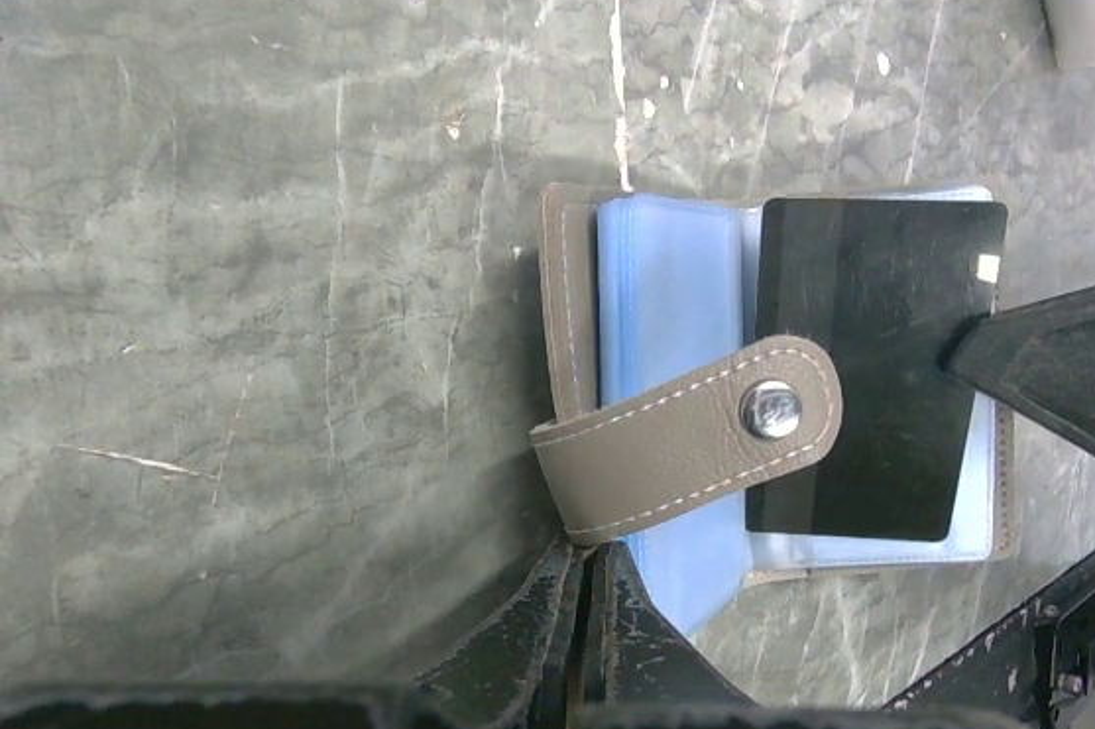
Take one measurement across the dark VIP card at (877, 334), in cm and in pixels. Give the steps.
True size ≈ 8.0 cm
Opposite edges: (867, 535), (884, 201)
Size in pixels = √((884 - 867)² + (535 - 201)²) = 334 px
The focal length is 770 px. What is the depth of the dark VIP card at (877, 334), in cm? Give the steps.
Distance from the camera = focal length × true size / size in pixels = 770 × 8.0 / 334 = 18.4 cm
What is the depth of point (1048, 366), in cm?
17.3
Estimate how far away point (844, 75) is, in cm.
23.1
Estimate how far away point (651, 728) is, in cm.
3.5
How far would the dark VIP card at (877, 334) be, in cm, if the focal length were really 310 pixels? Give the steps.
Distance from the camera = focal length × true size / size in pixels = 310 × 8.0 / 334 = 7.4 cm
